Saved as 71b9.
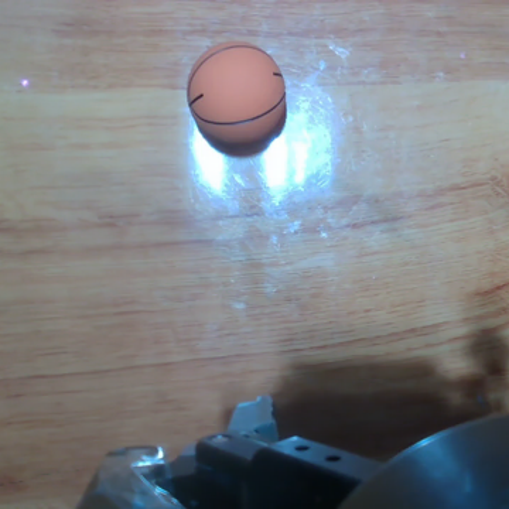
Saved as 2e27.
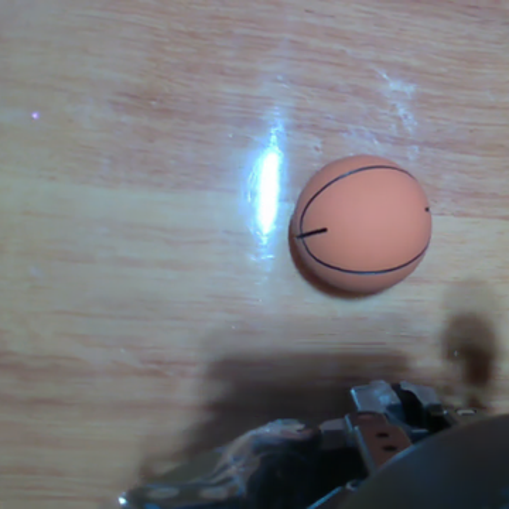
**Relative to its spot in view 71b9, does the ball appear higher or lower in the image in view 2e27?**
lower

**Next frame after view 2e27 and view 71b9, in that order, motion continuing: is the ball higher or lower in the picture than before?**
higher

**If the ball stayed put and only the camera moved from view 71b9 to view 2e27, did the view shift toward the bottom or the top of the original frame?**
the top

